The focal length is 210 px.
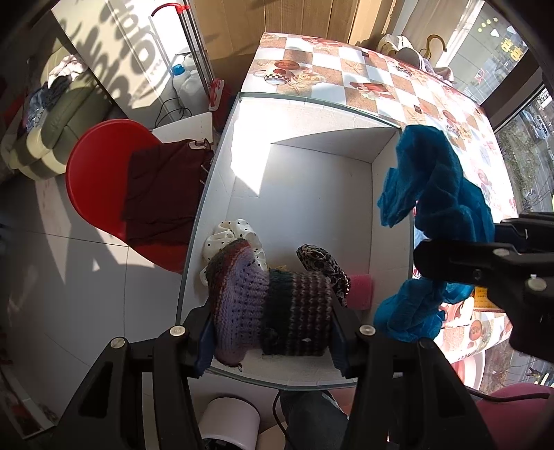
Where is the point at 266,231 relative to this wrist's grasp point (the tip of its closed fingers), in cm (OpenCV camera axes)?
(-0.7, -4.1, 14.3)

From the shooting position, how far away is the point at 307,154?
0.296 metres

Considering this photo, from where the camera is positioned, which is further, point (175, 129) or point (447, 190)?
point (175, 129)

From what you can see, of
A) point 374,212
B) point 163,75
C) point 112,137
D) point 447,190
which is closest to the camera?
point 447,190

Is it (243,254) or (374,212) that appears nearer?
(243,254)

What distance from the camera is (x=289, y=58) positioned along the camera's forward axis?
13.77 inches

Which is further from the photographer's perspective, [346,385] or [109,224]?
[109,224]

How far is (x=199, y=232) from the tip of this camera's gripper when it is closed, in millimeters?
93

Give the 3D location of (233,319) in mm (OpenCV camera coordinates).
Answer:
(-17, 37, 89)

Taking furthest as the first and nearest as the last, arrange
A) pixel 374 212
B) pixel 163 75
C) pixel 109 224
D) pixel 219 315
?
pixel 163 75
pixel 109 224
pixel 374 212
pixel 219 315

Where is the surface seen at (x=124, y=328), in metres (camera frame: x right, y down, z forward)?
(-0.701, 0.439, 0.767)

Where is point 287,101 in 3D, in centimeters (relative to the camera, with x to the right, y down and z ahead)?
(1.9, -15.8, 21.3)

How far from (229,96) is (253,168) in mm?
781

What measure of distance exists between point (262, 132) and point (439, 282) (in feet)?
0.913

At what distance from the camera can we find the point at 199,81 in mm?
740

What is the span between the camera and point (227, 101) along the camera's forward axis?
80.9cm

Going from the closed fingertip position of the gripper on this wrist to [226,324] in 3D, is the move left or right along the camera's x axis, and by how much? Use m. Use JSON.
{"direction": "left", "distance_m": 0.020}

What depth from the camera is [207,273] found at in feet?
0.316

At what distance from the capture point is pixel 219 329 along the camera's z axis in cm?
8.6

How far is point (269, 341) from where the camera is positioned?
0.090 m

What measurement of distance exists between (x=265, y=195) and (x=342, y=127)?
13.8cm

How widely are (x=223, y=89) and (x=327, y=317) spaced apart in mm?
1027

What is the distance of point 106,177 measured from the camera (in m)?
0.439

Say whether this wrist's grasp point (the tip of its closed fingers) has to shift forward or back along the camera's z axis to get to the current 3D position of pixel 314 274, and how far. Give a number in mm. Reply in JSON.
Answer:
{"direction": "back", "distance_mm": 23}

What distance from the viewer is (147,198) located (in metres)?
0.534

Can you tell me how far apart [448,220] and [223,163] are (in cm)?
20.9

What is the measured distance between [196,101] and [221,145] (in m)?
0.891
